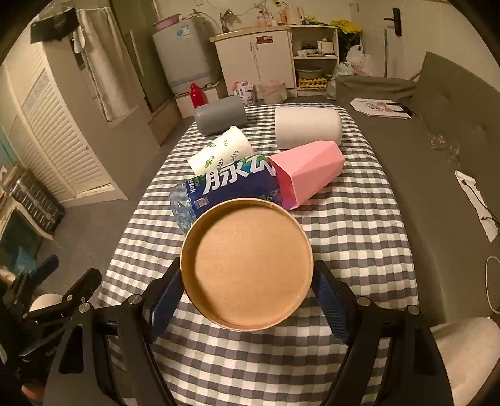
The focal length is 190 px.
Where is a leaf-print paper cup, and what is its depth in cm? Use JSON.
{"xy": [221, 150], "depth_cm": 23.4}
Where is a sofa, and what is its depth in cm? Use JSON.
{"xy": [398, 148], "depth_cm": 54.9}
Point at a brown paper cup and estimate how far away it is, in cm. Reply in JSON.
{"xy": [247, 265], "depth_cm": 10.2}
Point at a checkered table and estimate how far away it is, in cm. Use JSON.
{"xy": [349, 231], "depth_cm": 18.9}
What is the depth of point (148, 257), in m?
0.216
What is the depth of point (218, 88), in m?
1.631
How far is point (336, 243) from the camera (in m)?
0.185
